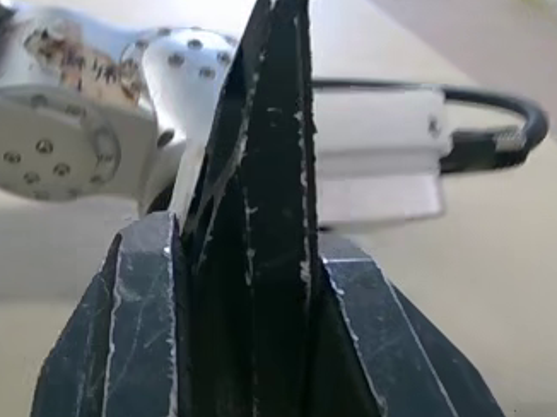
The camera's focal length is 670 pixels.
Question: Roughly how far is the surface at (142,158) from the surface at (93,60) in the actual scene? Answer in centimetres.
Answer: 3.6 centimetres

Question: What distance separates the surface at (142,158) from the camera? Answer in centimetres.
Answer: 21.9 centimetres

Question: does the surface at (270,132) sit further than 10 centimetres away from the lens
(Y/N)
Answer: N

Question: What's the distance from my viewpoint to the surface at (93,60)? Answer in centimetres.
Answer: 21.4 centimetres

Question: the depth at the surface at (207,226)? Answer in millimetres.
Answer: 83 millimetres

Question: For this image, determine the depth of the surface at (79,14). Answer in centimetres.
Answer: 22.5 centimetres

